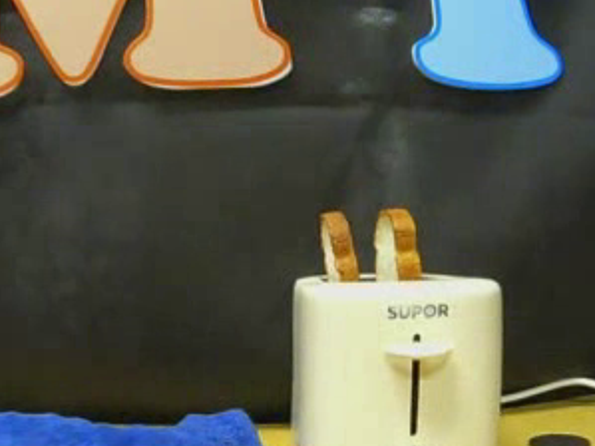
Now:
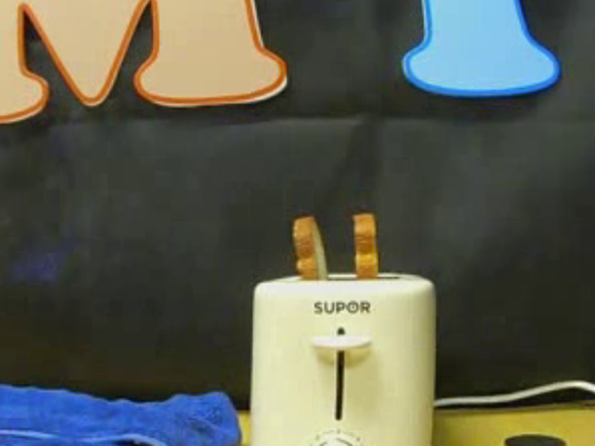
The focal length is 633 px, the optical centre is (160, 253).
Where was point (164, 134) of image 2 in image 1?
[154, 120]
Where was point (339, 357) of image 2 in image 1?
[414, 366]
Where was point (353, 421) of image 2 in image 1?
[429, 435]
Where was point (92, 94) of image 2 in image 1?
[75, 73]
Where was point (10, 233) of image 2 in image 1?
out of view
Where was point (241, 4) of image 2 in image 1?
out of view
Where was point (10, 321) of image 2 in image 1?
out of view
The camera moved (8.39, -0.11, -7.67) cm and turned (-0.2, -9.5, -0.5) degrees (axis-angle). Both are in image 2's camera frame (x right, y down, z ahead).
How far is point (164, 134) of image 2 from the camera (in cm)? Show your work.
In image 1: (154, 120)
Lens distortion: too large to triangulate
Depth ≈ 62.5 cm
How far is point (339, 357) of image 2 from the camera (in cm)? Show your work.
In image 1: (414, 366)
Lens distortion: too large to triangulate
Depth ≈ 38.2 cm
